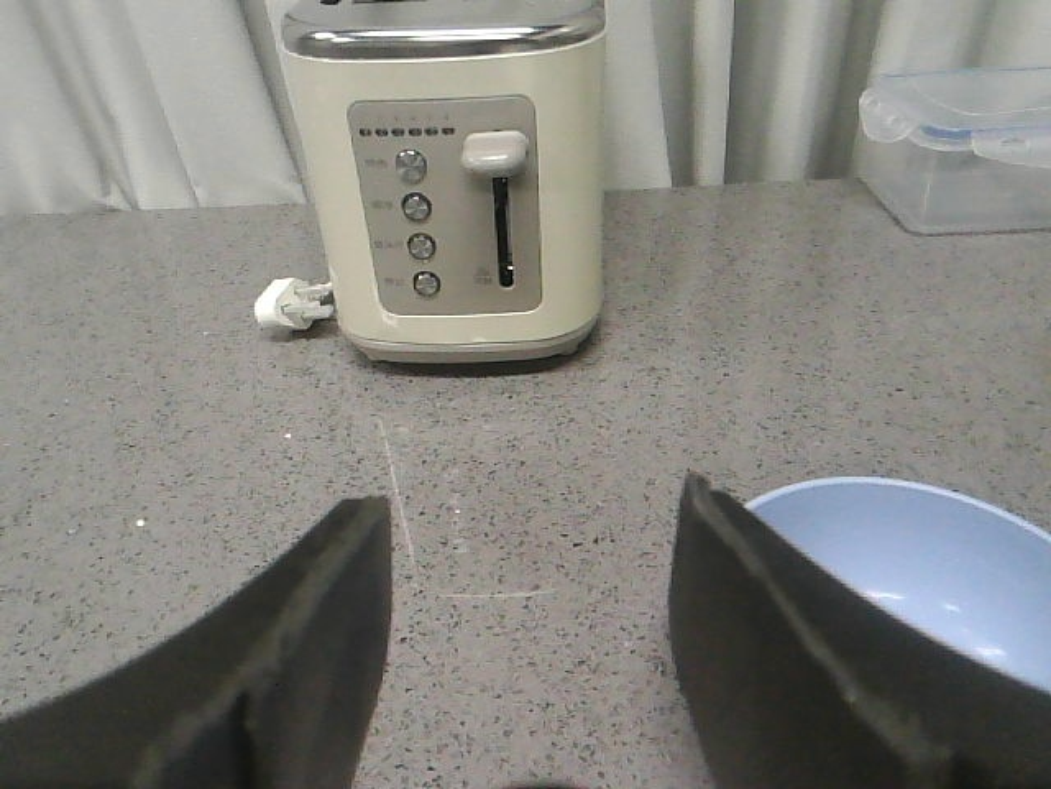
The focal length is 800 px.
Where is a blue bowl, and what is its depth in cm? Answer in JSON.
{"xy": [922, 558], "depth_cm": 28.5}
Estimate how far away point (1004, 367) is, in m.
0.427
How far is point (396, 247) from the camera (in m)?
0.391
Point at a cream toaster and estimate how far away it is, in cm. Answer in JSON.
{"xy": [442, 179], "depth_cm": 36.8}
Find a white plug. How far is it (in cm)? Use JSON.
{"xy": [291, 301], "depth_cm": 46.7}
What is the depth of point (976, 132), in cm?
50.2
